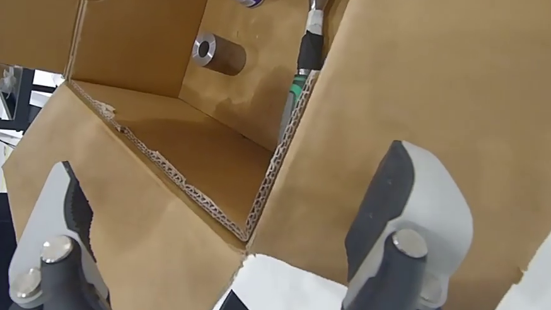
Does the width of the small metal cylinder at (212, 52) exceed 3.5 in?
Nope
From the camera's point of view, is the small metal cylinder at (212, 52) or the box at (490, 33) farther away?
The small metal cylinder
